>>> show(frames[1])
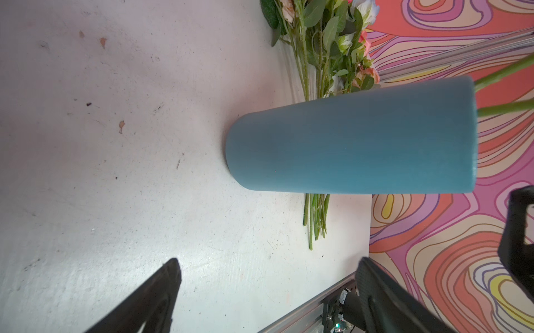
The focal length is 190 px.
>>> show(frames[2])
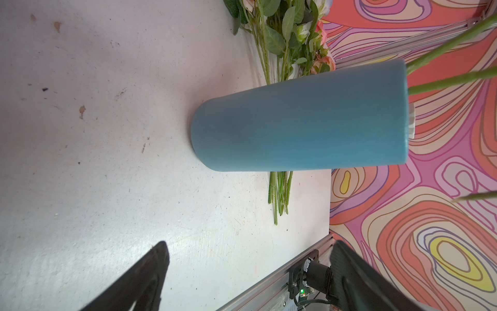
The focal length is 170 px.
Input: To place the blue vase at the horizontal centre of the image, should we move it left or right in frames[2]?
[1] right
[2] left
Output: 2
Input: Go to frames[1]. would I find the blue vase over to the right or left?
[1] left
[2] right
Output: 2
